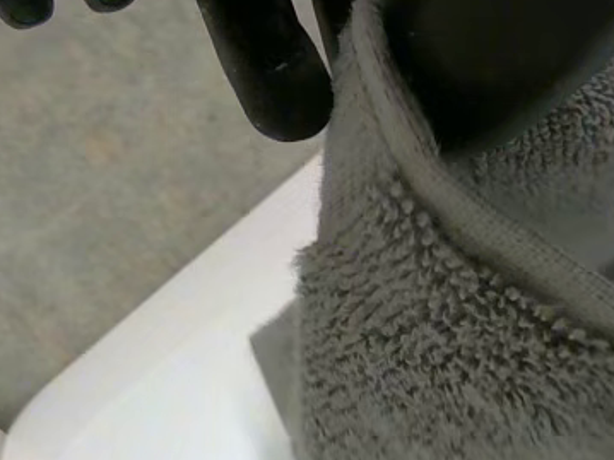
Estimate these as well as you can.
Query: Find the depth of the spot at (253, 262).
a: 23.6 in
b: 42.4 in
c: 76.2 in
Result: a
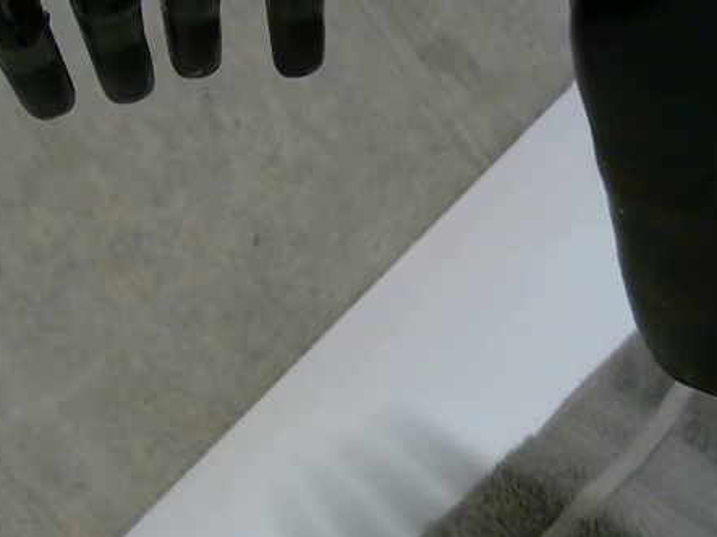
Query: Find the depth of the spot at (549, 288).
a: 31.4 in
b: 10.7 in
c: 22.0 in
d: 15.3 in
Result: d
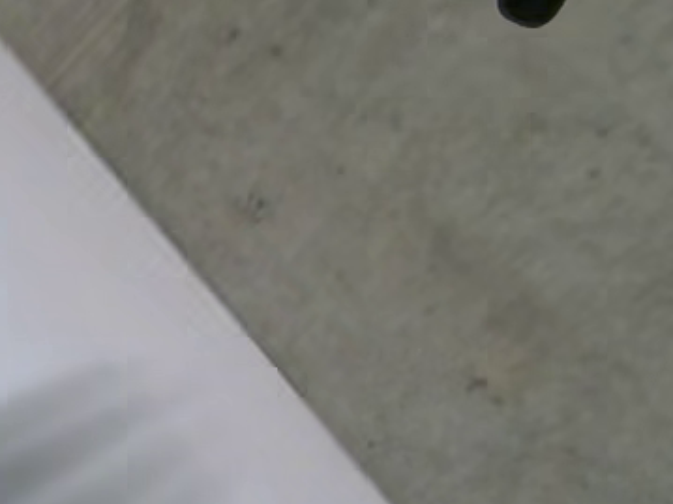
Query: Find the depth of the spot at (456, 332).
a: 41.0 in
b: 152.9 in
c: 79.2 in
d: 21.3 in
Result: d
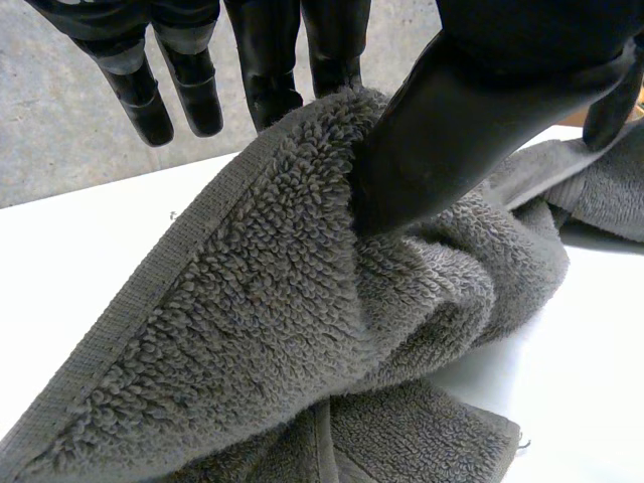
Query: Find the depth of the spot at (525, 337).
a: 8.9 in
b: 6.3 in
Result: a
